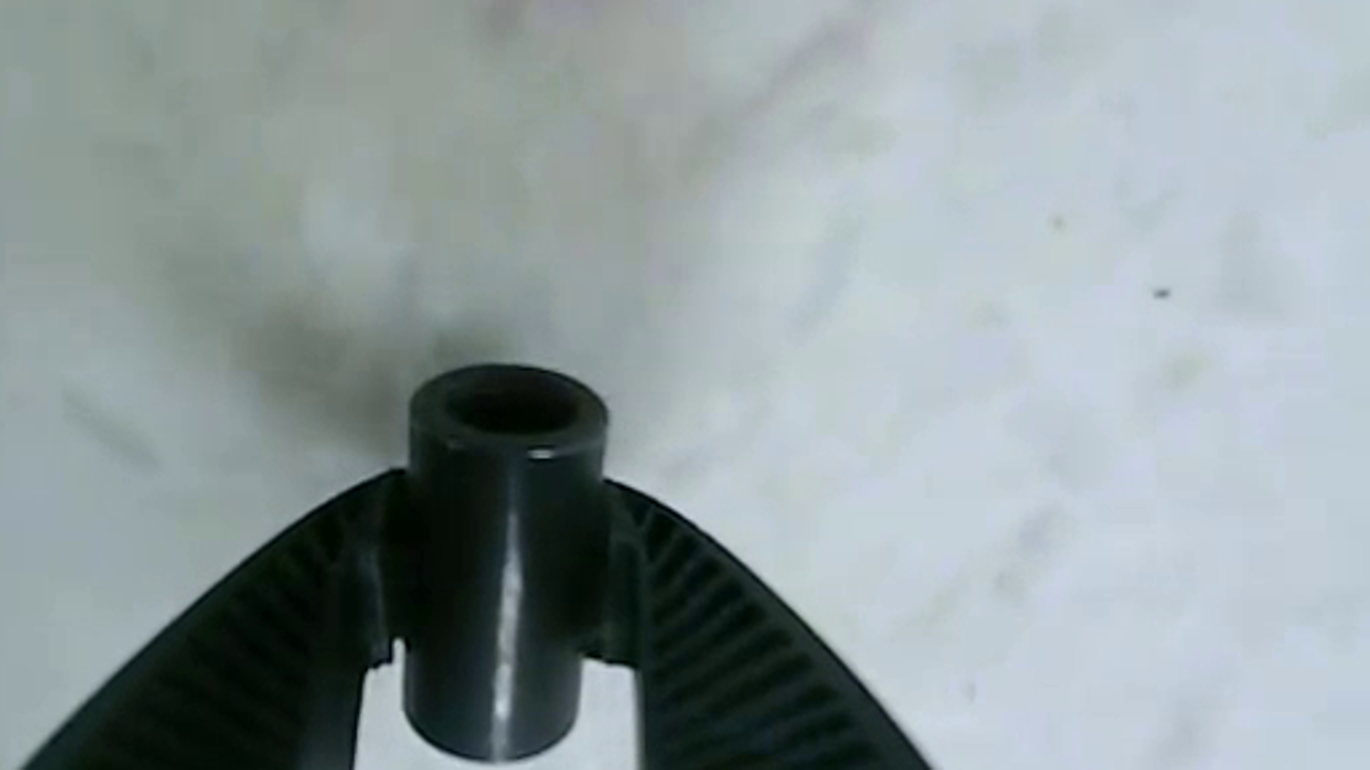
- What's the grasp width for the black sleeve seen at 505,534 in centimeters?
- 2.1 cm
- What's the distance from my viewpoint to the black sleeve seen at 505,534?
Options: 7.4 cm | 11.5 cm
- 11.5 cm
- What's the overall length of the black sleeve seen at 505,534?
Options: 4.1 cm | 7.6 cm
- 4.1 cm
